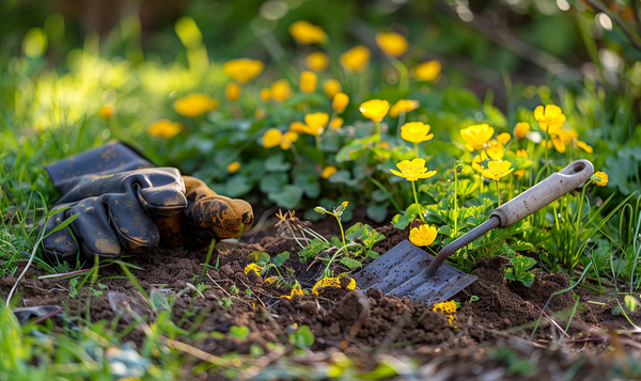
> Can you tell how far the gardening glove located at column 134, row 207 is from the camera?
~27.5 inches
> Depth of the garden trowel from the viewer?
~27.1 inches
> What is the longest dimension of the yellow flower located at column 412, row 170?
~1.7 inches
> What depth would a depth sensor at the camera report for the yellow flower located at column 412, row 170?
~27.4 inches
